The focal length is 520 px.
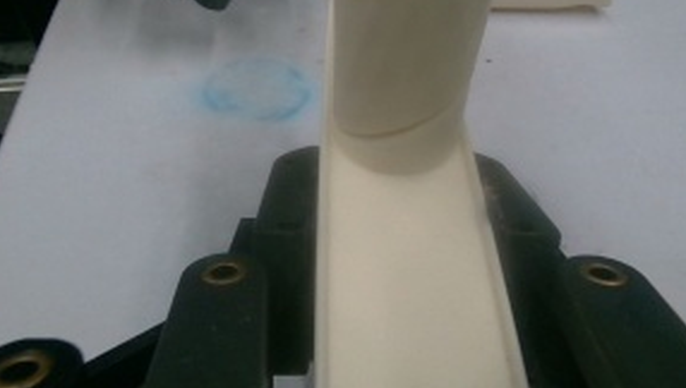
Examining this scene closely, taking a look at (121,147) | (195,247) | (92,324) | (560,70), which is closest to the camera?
(92,324)

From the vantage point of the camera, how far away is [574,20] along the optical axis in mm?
290

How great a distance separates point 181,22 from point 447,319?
0.808 ft

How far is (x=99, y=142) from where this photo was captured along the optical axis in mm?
212

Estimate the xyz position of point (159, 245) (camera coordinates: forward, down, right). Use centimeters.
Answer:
(18.0, 1.8, -6.3)

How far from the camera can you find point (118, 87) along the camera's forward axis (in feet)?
0.773

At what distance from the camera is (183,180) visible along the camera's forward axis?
200 mm

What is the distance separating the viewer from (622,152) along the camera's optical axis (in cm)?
22.1

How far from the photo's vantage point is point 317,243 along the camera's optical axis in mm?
83

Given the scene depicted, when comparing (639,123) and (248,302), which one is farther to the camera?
(639,123)

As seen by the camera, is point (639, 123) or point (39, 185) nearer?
point (39, 185)

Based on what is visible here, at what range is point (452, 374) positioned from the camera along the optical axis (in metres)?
0.070

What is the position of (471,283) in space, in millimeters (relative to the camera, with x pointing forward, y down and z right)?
(78, 13, 19)

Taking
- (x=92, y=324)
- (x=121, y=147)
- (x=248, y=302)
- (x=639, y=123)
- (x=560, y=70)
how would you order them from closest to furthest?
(x=248, y=302) < (x=92, y=324) < (x=121, y=147) < (x=639, y=123) < (x=560, y=70)

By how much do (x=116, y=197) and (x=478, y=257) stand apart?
0.506 ft

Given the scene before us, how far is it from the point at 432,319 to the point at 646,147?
0.638ft

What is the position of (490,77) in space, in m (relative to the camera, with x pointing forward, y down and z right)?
(0.251, -0.057, 0.072)

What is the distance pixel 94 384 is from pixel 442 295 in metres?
0.048

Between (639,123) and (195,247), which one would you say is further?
(639,123)

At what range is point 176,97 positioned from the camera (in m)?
0.232

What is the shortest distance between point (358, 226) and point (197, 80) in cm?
18.0

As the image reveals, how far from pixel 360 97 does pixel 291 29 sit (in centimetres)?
19.9

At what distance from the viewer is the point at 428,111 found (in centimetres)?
8.9
